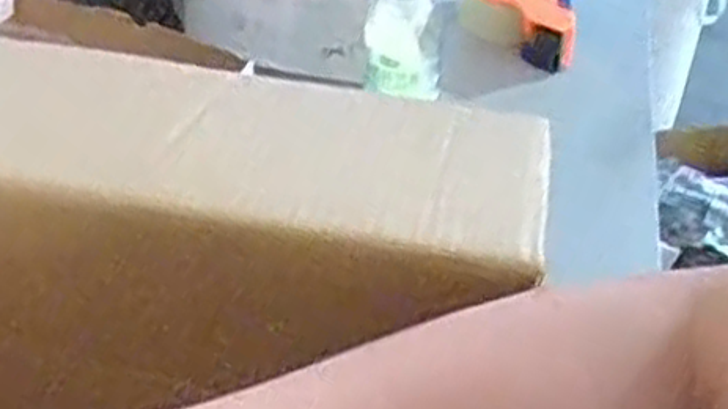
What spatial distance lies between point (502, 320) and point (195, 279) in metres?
0.18

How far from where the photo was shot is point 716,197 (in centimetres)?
140.6

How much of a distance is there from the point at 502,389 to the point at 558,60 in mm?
681

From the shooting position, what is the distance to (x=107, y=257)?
20.69 inches

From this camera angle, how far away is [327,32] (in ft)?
3.17

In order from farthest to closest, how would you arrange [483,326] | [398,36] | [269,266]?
[398,36], [269,266], [483,326]

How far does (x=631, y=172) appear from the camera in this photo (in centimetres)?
97.7

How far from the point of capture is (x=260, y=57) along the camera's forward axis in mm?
1001

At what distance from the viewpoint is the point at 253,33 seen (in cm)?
98.7

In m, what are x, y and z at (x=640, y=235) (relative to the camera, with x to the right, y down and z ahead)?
(0.252, 0.028, 0.989)

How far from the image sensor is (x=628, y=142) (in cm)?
99.3

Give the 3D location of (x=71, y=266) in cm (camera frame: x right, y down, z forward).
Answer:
(-13.6, 2.9, 53.3)

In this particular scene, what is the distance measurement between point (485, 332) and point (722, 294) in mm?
87

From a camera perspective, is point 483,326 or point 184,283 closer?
point 483,326

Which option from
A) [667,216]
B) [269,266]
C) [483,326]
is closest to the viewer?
[483,326]

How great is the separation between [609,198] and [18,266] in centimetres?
58.0

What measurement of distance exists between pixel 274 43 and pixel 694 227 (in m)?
0.67

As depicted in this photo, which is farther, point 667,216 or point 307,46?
point 667,216

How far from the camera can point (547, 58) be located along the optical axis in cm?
103.5

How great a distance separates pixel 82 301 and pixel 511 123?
0.841ft

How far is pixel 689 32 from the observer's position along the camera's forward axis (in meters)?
1.59

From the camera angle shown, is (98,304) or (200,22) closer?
(98,304)

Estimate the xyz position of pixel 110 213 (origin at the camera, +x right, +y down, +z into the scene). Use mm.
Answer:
(-114, 4, 512)
